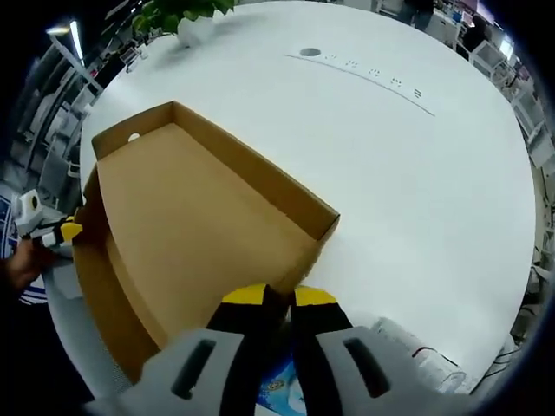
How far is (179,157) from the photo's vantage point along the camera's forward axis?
0.608 feet

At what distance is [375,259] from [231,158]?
0.176 meters

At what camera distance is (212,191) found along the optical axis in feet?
0.542

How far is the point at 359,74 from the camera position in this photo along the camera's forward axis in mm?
226

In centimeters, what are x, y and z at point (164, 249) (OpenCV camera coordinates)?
(-9.2, 3.6, 12.5)

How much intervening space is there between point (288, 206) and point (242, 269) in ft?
0.209

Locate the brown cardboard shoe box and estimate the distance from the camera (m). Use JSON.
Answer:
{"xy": [199, 225], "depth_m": 0.143}

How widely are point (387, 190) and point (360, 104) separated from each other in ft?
0.423

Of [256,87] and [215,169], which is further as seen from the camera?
[256,87]

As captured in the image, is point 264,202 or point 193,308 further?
point 264,202

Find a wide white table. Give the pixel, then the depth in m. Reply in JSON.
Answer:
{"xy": [416, 173], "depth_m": 0.170}

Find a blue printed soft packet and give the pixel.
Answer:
[281,399]

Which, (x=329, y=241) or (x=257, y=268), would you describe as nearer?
(x=257, y=268)

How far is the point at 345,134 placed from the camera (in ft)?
0.653

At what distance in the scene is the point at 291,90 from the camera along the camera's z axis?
9.24 inches

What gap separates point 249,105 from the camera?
9.46 inches

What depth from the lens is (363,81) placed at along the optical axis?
0.219m

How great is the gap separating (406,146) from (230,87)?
29.2 centimetres

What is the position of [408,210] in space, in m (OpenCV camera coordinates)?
(0.142, 0.005, 0.163)

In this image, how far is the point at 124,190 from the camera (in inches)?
5.79
